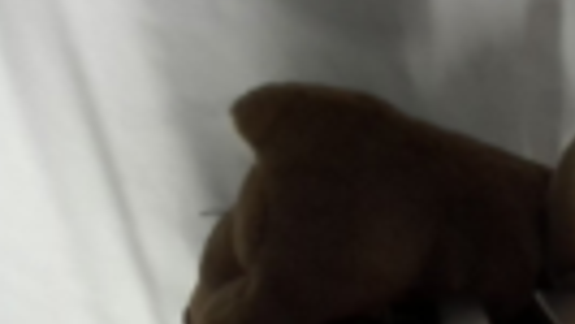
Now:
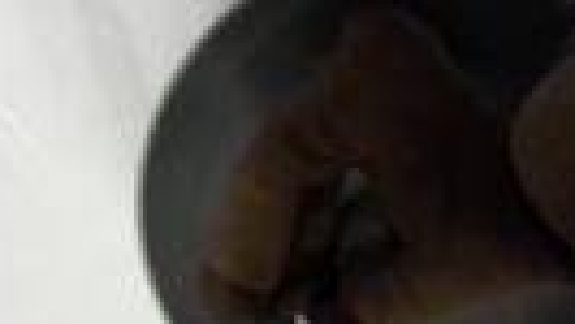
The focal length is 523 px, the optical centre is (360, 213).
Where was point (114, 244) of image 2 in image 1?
out of view
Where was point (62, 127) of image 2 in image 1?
out of view
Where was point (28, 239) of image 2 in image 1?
out of view
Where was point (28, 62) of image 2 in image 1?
out of view
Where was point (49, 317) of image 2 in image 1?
out of view
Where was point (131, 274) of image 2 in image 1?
out of view
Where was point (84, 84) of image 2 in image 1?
out of view
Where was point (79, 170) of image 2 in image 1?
out of view
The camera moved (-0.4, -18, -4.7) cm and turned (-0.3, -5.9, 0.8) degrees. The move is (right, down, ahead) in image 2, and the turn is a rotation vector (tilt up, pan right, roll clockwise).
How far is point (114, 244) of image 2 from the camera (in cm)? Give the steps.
Same point in image 1: out of view, so can't triangulate
Depth by eye ≈ 23.7 cm
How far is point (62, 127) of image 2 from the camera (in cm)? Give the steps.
Same point in image 1: out of view, so can't triangulate
Depth by eye ≈ 22.3 cm
